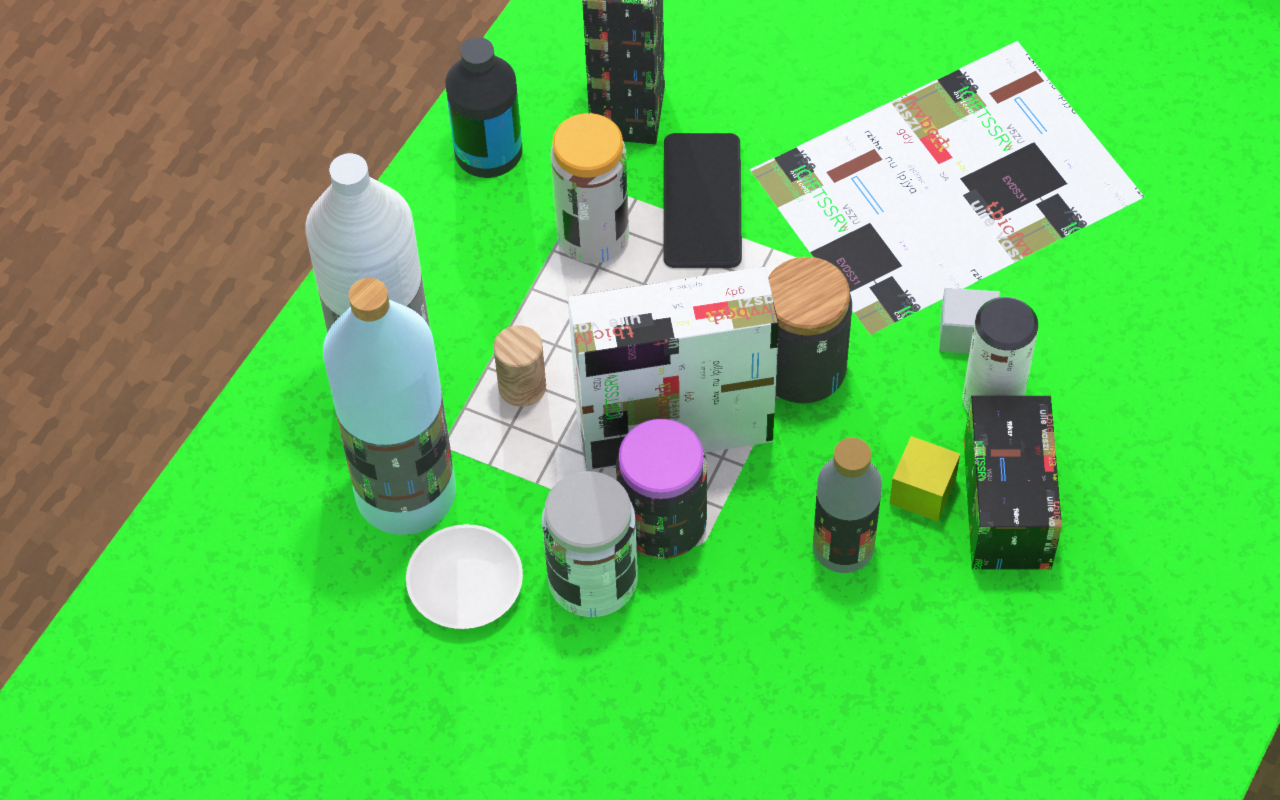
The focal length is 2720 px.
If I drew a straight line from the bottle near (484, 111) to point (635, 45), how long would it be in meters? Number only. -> 0.15
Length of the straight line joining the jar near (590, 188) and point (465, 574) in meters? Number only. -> 0.35
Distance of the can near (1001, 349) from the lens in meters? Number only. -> 2.27
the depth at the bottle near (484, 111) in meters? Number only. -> 2.44
